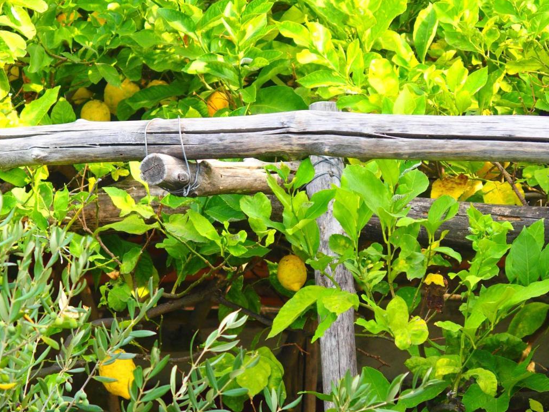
what is distance of point (41,204) to the camera
Answer in meters. Format: JSON
=> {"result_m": 2.16}
Compute the depth of the cut end of wooden pole in camera coordinates. Answer in meters. Format: JSON
=> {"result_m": 1.83}
How far into the scene is the ripe lemon at (119,375), counting from the camera? Answer in meters. Format: JSON
=> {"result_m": 2.26}
